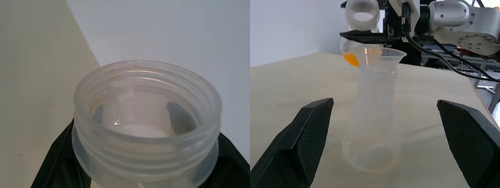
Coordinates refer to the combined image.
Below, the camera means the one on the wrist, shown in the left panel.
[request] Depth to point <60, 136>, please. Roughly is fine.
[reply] approx. 0.07 meters
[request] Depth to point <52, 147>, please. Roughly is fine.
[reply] approx. 0.07 meters
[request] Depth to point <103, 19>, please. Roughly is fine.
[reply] approx. 0.50 meters
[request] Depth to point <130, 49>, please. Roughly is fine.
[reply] approx. 0.48 meters
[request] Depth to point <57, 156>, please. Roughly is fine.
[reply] approx. 0.06 meters
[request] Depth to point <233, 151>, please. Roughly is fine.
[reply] approx. 0.07 meters
